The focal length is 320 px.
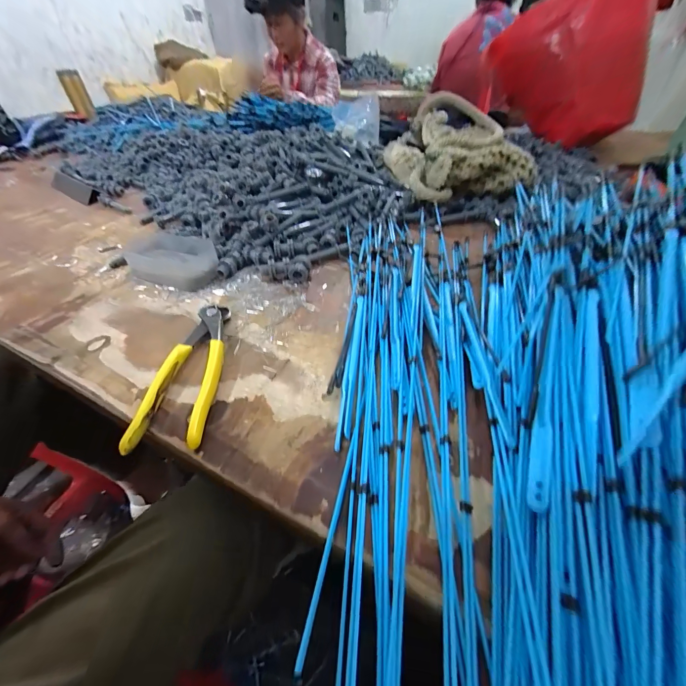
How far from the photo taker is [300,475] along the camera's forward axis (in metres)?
0.211

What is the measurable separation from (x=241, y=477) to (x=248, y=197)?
41.8 cm

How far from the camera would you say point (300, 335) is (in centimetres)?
31.7

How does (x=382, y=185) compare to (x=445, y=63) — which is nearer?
(x=382, y=185)

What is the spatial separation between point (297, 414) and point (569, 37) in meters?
0.894

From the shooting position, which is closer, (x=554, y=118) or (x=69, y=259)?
(x=69, y=259)

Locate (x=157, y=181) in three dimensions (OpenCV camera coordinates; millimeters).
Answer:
(-413, -360, 705)

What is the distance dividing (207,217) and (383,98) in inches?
96.57

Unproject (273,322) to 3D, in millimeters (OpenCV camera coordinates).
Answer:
(-73, -21, 331)

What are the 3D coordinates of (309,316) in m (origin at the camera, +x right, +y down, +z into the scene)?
(-0.036, -0.029, 0.339)

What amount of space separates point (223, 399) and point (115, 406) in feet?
0.301

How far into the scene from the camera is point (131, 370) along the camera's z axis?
0.295 m

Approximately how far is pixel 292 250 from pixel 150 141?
0.734 m

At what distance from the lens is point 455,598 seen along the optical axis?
160 mm

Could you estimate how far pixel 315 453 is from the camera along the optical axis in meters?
0.223

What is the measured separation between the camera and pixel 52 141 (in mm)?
1095

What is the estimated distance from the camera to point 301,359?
29.4cm

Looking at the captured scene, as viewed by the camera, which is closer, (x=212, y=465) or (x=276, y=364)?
(x=212, y=465)

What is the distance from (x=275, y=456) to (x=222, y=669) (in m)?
0.833

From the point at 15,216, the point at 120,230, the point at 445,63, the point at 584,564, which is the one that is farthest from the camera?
the point at 445,63

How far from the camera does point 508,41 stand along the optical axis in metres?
0.674

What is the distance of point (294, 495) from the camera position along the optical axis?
0.203 metres

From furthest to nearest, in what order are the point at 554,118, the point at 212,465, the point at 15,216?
the point at 554,118, the point at 15,216, the point at 212,465
